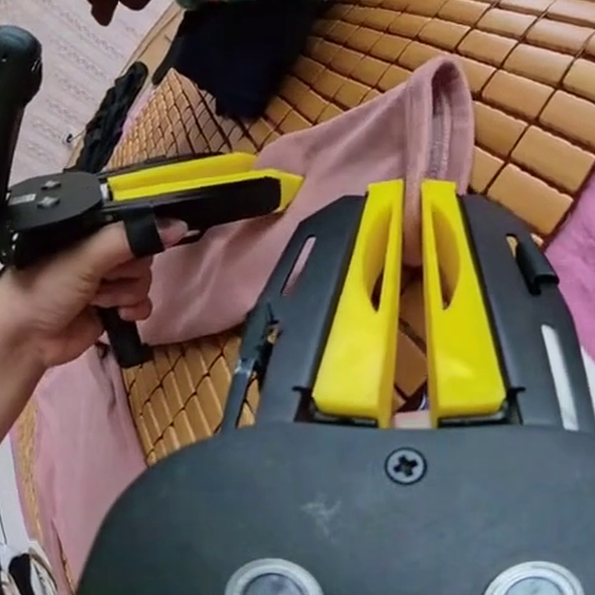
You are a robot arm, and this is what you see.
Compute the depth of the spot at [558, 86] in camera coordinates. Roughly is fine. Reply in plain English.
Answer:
It's about 13 cm away.
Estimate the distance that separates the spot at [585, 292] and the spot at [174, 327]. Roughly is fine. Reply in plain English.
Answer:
Looks like 30 cm.
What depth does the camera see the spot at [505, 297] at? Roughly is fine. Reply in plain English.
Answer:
About 7 cm.
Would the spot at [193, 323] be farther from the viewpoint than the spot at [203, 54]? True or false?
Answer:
false
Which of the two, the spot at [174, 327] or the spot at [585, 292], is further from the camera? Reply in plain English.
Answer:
The spot at [174, 327] is the farther one.
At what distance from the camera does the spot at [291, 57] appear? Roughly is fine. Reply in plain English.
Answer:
About 32 cm.
